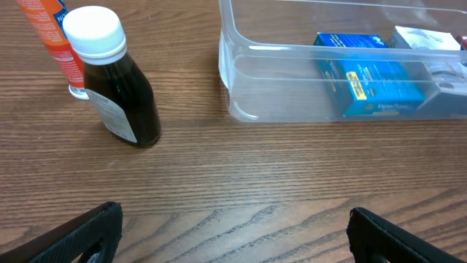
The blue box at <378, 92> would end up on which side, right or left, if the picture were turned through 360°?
right
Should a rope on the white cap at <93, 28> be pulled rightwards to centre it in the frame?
yes
